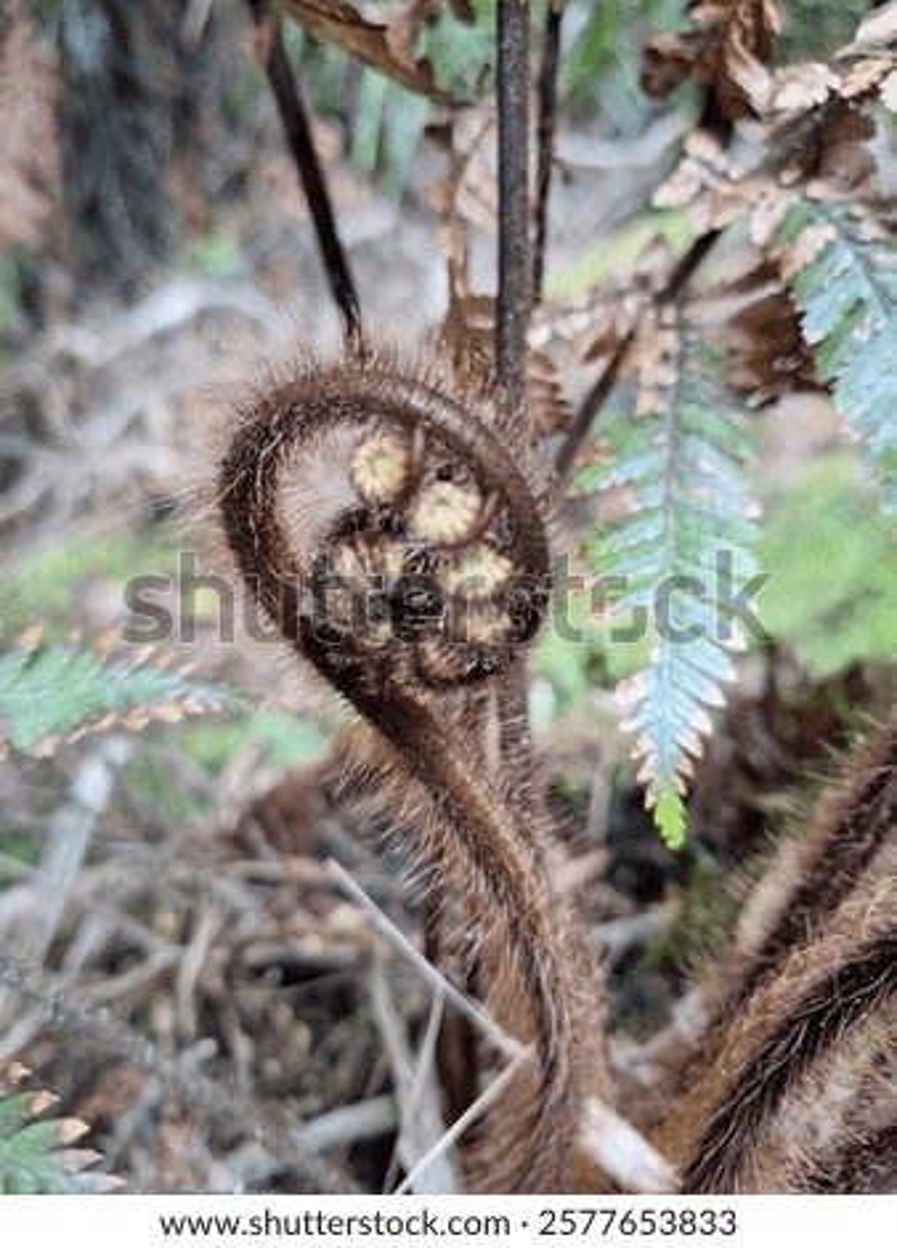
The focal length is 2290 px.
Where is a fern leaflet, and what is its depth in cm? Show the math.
Pixel: (680, 553)
Edge pixels: (675, 314), (675, 845)
Size in the image = 845 − 314 = 531 px
True size ≈ 9.4 cm
Distance from the camera = focal length × true size / size in the image = 2290 × 9.4 / 531 = 40.5 cm
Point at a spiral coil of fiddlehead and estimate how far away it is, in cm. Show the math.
Pixel: (410, 633)
Edge pixels: (338, 362), (569, 1182)
Size in the image = √((569 − 338)² + (1182 − 362)²) = 852 px
True size ≈ 13.1 cm
Distance from the camera = focal length × true size / size in the image = 2290 × 13.1 / 852 = 35.2 cm
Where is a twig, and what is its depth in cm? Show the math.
Pixel: (622, 354)
Edge pixels: (555, 471), (709, 232)
Size in the image = √((709 − 555)² + (471 − 232)²) = 284 px
True size ≈ 5.4 cm
Distance from the camera = focal length × true size / size in the image = 2290 × 5.4 / 284 = 43.5 cm
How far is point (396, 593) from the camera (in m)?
0.348
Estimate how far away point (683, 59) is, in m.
0.423
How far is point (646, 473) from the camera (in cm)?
41.3
